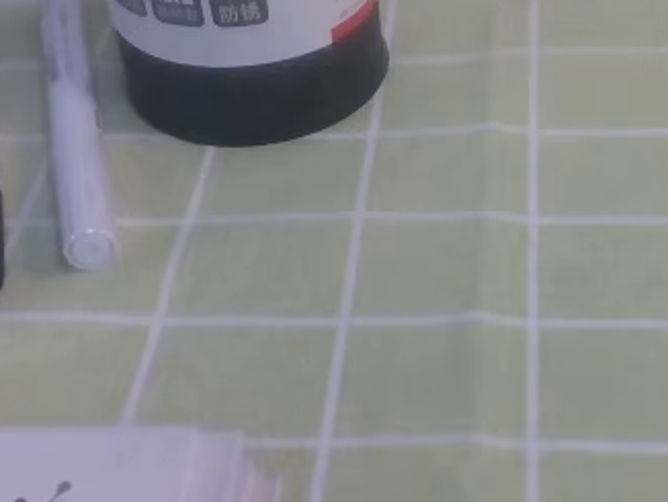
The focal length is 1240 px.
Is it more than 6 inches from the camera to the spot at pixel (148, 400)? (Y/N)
Y

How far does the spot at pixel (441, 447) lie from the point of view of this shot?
10.8 inches from the camera.

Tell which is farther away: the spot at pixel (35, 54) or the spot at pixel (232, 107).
Farther: the spot at pixel (35, 54)

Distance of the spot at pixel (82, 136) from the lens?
Its depth is about 14.3 inches.

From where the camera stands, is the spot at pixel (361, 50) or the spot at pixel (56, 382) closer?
The spot at pixel (56, 382) is closest.

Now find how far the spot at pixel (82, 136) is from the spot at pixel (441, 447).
The distance is about 5.9 inches.

